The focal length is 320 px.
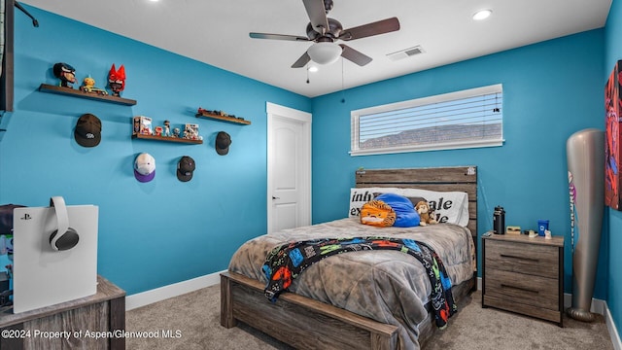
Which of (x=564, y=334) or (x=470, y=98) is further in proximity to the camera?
(x=470, y=98)

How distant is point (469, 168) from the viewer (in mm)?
3412

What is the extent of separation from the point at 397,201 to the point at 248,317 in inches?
72.0

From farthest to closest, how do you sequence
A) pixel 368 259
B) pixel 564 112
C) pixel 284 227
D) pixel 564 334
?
pixel 284 227
pixel 564 112
pixel 564 334
pixel 368 259

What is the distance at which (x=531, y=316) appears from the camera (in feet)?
8.53

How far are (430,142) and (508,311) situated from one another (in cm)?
194

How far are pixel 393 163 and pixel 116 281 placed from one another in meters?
3.28

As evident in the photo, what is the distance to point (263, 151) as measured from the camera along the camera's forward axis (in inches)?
167

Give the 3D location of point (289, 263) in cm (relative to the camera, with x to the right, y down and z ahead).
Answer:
(-15, 61, 214)

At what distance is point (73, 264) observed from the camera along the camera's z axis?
1.02 m

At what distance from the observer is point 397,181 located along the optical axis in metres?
3.97

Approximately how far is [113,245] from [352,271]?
2.23m

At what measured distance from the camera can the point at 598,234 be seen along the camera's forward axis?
100 inches

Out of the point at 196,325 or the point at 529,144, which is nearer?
the point at 196,325

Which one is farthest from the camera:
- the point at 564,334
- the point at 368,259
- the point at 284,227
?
the point at 284,227

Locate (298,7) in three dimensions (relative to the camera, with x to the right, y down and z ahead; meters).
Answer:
(-0.09, -1.29, 2.43)

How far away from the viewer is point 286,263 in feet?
7.07

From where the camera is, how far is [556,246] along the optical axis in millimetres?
2494

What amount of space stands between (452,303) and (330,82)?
3055mm

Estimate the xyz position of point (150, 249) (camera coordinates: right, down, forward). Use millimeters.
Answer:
(-1577, 729, 3090)

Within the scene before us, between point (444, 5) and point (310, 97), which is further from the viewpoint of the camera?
point (310, 97)

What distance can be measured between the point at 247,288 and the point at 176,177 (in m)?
1.57

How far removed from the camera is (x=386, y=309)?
173 cm
